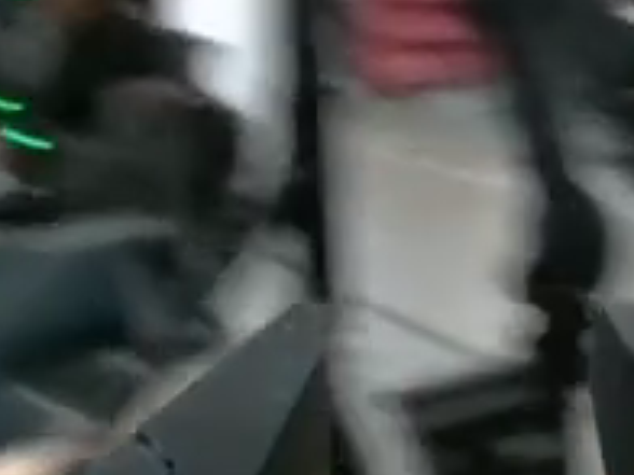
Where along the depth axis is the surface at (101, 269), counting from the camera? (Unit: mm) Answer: 1849 millimeters.
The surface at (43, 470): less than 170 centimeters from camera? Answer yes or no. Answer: Yes.
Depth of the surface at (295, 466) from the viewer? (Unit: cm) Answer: 8.1 centimeters.
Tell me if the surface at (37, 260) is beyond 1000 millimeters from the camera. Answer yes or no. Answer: Yes.
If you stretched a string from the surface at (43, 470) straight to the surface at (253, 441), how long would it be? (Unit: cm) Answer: 78.9 centimeters.
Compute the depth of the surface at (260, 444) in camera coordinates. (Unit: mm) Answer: 74 millimeters.
